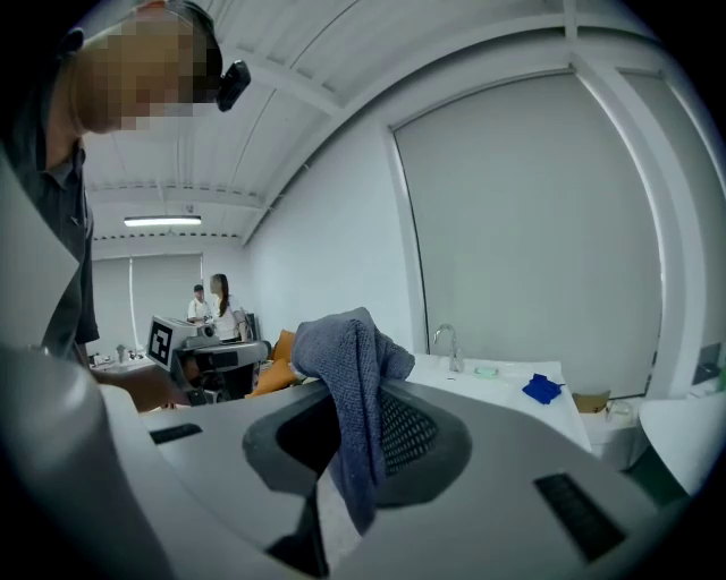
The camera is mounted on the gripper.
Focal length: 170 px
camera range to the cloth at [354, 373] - 9.3 centimeters
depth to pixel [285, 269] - 208.9 centimeters
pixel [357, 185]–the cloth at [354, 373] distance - 140.5 centimeters
